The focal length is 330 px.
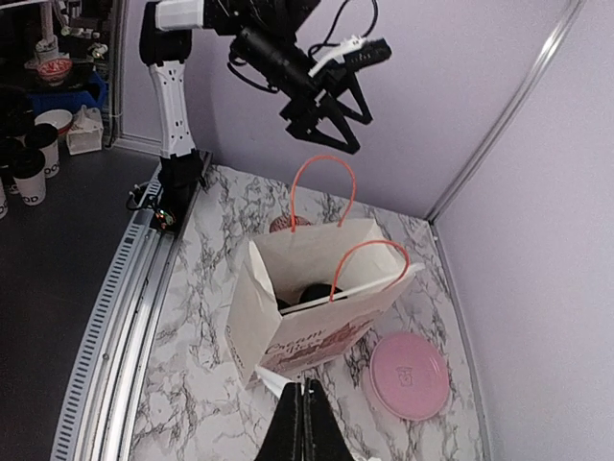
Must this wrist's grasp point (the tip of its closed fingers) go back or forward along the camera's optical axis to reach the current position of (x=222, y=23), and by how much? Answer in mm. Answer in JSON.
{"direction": "forward", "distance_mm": 262}

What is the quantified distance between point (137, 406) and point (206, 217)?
442mm

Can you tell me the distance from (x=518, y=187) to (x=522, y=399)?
0.505 metres

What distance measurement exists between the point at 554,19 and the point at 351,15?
1.820 feet

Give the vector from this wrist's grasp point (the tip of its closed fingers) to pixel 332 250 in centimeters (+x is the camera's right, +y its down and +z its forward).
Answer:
(5.0, -1.8, 41.0)

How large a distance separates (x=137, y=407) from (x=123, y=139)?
705mm

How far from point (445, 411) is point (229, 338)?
0.484 m

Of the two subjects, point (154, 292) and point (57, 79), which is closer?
point (154, 292)

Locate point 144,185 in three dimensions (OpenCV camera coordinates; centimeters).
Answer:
(-38.0, -10.4, 74.9)

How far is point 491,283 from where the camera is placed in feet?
2.413

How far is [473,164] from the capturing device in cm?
88.3

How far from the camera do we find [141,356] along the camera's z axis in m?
0.495

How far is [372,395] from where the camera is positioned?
577mm

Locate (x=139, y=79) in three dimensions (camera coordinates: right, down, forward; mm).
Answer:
(-412, -384, 728)

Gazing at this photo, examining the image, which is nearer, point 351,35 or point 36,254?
point 36,254

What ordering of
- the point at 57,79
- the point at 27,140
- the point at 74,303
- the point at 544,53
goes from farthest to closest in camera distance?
1. the point at 57,79
2. the point at 544,53
3. the point at 27,140
4. the point at 74,303

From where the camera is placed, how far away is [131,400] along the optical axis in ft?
1.443

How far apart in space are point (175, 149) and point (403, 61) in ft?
1.853

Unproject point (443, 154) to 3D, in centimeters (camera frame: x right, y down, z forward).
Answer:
(42.4, -21.7, 89.2)

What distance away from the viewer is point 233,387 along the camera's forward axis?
1.683 feet

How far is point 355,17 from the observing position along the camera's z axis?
25.13 inches

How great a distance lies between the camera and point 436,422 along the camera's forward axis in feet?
1.864

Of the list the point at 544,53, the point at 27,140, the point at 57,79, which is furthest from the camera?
the point at 57,79

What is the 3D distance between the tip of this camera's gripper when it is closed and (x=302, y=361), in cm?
45.2

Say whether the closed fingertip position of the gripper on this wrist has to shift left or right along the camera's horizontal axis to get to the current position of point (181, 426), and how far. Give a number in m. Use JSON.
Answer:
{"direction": "left", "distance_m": 0.188}

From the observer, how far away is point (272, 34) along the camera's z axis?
1.146 feet

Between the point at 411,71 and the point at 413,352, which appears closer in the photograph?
the point at 413,352
